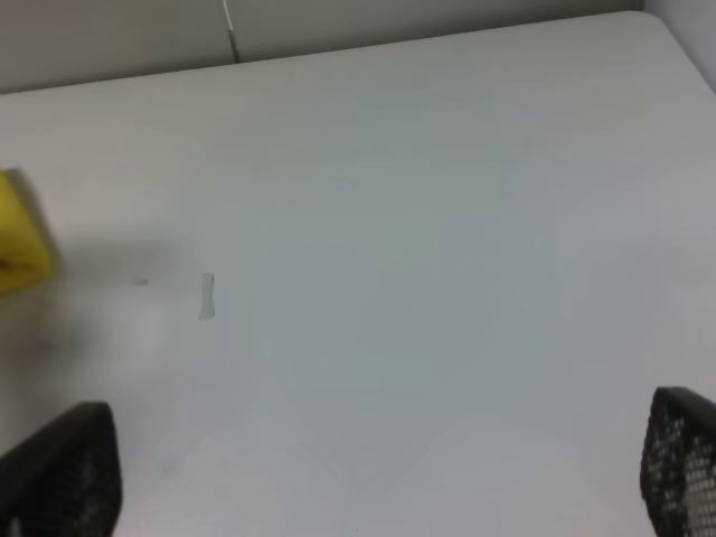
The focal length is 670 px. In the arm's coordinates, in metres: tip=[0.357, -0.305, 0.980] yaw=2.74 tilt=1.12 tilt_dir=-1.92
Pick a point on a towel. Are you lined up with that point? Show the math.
Towel: at (17, 247)
Going straight down, the gripper lands: below the image
Gap right in the image ≈ -0.267 m
Gap up in the image ≈ 0.275 m
Image right, in the arm's axes = (cos(yaw), sin(yaw)) = (cos(2.74), sin(2.74)) = (-0.920, 0.391)
Image up, in the arm's axes = (-sin(yaw), cos(yaw)) = (-0.391, -0.920)
Move = gap right · image right + gap up · image up = -0.267 · (-0.920, 0.391) + 0.275 · (-0.391, -0.920) = (0.138, -0.357) m
Goal = tip + move = (0.357, -0.305) + (0.138, -0.357) = (0.495, -0.662) m
Distance to move = √(0.138² + (-0.357)²) = 0.383 m
Lined up (within 0.02 m)? 0.383 ≥ 0.02, so no
